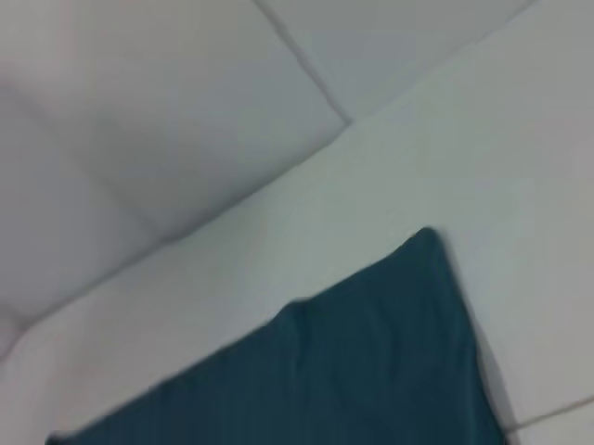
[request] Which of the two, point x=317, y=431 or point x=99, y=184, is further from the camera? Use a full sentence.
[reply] From the camera's viewpoint, the farther of point x=317, y=431 and point x=99, y=184 is point x=99, y=184.
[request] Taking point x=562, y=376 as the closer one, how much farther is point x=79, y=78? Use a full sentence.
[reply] Relative to point x=562, y=376, point x=79, y=78 is further back by 47.5 cm.
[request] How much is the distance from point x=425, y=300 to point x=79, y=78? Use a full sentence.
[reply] The estimated distance from point x=79, y=78 to point x=425, y=300 is 61.5 cm.
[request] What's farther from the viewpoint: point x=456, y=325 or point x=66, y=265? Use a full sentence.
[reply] Of point x=456, y=325 and point x=66, y=265, the one sitting further away is point x=66, y=265.
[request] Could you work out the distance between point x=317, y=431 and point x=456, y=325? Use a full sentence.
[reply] In the real scene, point x=317, y=431 and point x=456, y=325 are separated by 13.2 cm, point to point.
